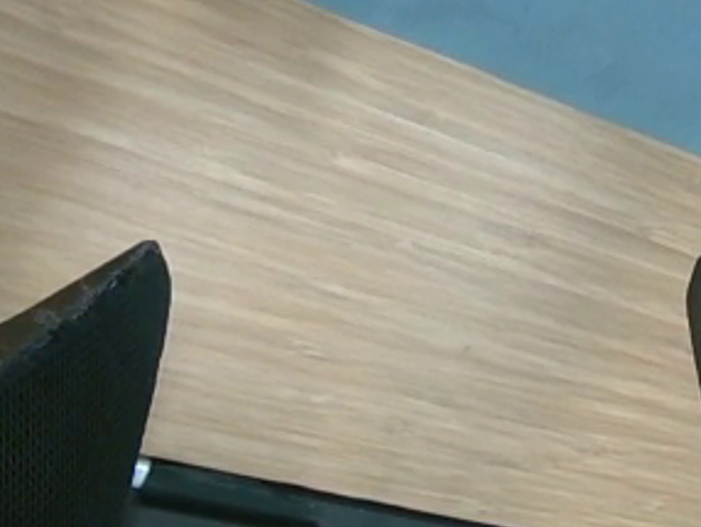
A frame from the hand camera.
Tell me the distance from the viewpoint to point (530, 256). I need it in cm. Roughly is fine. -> About 35 centimetres.
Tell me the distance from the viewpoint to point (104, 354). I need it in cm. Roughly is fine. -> About 12 centimetres.
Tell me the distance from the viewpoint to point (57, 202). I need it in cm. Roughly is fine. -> About 31 centimetres.
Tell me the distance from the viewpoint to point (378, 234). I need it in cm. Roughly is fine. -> About 34 centimetres.
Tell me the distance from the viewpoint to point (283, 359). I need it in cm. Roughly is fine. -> About 35 centimetres.
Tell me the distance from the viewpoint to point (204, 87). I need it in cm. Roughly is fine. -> About 30 centimetres.
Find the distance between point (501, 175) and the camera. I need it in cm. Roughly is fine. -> About 34 centimetres.
